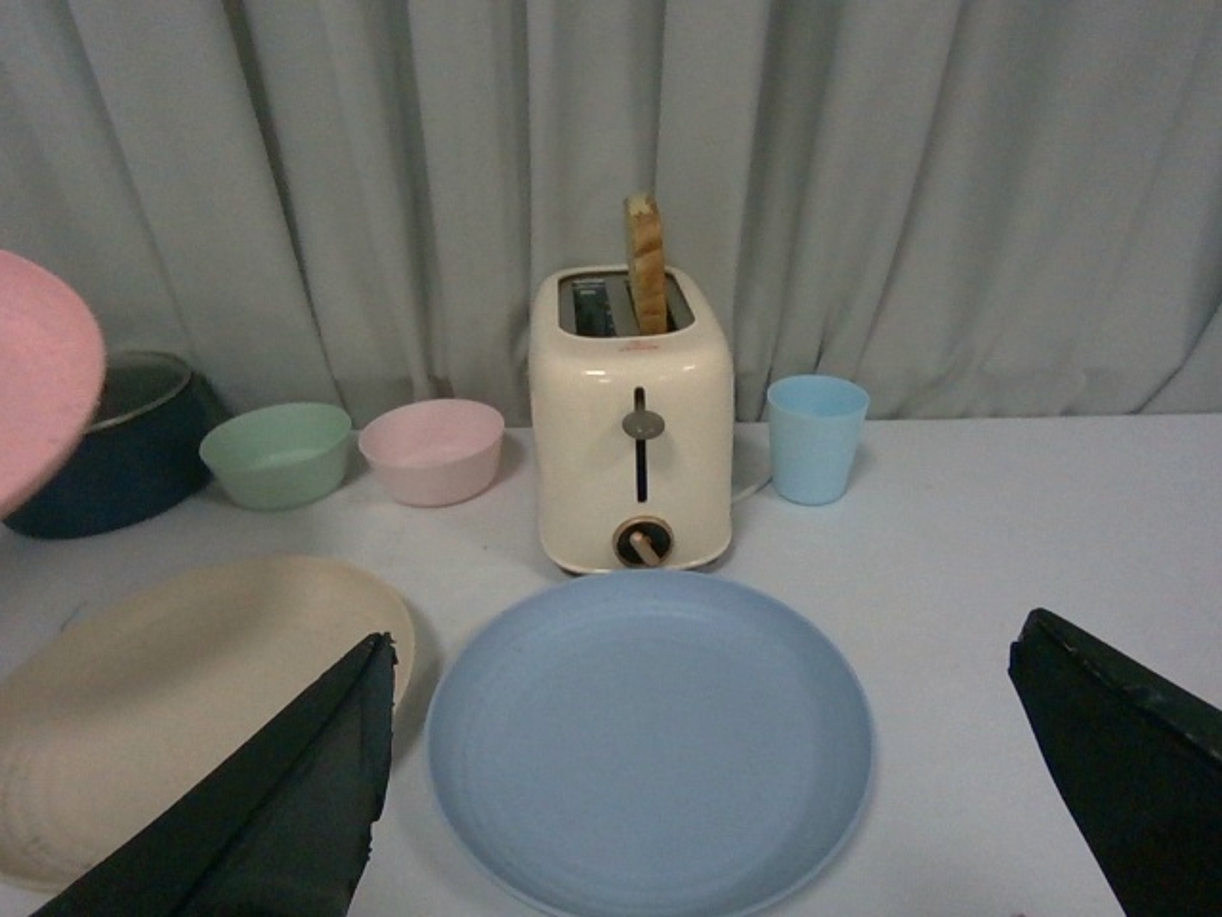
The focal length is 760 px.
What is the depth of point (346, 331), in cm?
63.6
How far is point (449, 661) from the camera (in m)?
0.45
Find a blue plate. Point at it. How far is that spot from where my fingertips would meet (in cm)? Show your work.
Where the fingertips would meet: at (671, 638), depth ≈ 10.0 cm
Blue plate: at (652, 734), depth ≈ 39.7 cm
Ahead = object depth - fingertip depth = 39.7 - 10.0 = 29.7 cm
Right of the fingertips ≈ 1.3 cm
Down from the fingertips ≈ 11.7 cm
Straight-line distance = √(ahead² + right² + down²) = √(29.7² + 1.3² + 11.7²) = 31.9 cm
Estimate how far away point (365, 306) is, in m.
0.62
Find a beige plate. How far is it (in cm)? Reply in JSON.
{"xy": [172, 698], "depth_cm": 42.6}
